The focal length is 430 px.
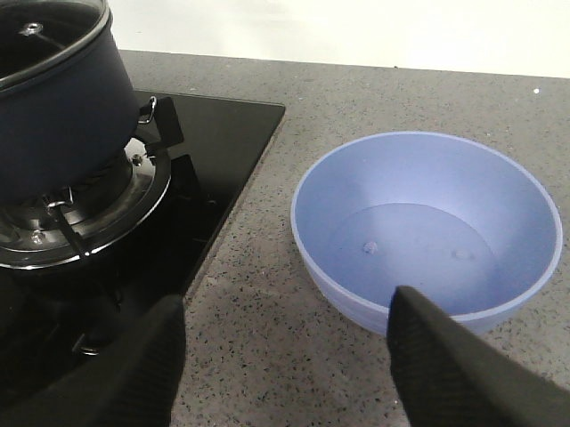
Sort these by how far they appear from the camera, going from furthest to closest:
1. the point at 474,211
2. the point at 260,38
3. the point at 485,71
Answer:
the point at 260,38 → the point at 485,71 → the point at 474,211

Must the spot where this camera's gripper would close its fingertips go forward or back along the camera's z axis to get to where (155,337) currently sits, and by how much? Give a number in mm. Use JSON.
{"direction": "back", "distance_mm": 28}

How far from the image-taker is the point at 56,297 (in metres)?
0.314

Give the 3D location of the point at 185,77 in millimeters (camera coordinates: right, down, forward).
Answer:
(-126, -155, 536)

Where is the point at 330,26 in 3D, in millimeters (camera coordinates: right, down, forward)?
(49, -205, 505)

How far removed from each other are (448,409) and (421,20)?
47.5 centimetres

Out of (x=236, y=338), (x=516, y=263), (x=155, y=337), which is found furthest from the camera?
(x=236, y=338)

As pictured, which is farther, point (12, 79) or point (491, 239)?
point (491, 239)

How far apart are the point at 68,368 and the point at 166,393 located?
0.218m

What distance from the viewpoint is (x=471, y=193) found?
303mm

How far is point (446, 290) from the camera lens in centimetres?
28.3

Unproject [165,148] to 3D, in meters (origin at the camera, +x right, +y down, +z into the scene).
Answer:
(-0.115, -0.052, 0.408)

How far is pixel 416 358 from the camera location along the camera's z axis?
0.096 m

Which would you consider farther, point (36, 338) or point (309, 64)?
point (309, 64)

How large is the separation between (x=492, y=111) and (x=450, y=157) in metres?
0.170

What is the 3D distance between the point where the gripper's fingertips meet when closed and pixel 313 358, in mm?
165

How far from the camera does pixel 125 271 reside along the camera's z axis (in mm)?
325

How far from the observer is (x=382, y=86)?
485mm

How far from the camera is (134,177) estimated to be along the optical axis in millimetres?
382

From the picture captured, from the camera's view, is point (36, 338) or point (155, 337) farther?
point (36, 338)

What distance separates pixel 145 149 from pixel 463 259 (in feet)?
0.927

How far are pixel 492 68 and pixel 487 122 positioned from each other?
0.111 metres

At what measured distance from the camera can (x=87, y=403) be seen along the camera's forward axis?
0.067m

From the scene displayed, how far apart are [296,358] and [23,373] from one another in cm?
17.0

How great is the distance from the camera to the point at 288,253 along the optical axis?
32.9cm

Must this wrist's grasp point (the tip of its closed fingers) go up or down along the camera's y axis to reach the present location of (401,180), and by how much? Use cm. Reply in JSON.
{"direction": "up", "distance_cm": 5.0}

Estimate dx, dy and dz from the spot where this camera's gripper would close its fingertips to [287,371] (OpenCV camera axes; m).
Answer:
(-0.001, 0.070, 0.148)
